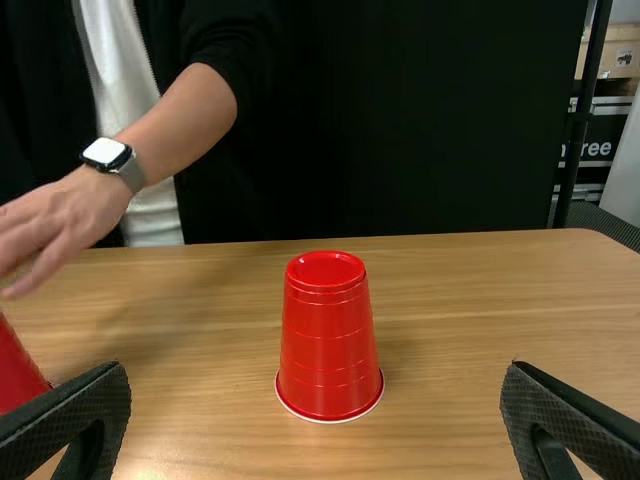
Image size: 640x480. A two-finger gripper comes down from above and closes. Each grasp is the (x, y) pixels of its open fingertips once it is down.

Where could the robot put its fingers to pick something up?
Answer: [[269, 310], [382, 307]]

